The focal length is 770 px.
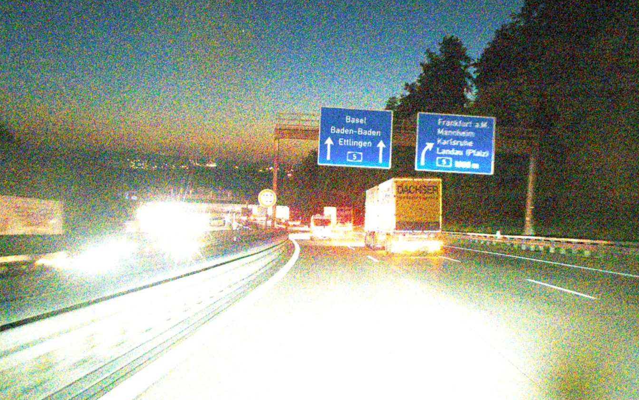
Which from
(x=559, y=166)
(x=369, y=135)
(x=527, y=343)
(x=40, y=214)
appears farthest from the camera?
(x=559, y=166)

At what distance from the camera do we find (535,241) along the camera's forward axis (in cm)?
4860

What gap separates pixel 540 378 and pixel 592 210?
42.4 meters

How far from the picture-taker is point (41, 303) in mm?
6862

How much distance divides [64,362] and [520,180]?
215ft

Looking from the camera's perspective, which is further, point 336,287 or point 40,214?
point 40,214

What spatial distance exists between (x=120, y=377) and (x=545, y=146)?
212ft

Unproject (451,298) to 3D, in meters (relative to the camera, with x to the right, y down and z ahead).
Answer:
(2.89, 2.05, 16.60)

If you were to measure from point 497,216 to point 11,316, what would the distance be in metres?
65.0

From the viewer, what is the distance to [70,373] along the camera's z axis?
806 cm

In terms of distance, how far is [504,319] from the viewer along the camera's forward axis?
12.6 m

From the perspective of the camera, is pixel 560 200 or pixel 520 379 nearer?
pixel 520 379

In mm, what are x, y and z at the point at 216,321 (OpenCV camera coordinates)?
(-1709, 1914, 12783)

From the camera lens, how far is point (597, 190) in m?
43.1

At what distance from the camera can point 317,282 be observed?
21.5 m

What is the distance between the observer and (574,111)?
207 feet

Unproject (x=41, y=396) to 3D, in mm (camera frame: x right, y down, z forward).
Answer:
(-2489, 1691, 7044)

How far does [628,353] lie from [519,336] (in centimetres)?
180

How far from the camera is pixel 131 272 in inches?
381

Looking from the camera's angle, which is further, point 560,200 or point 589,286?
point 560,200

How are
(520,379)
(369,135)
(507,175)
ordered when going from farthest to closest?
1. (507,175)
2. (369,135)
3. (520,379)

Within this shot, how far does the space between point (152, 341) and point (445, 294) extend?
8591 mm

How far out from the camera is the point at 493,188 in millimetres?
73849
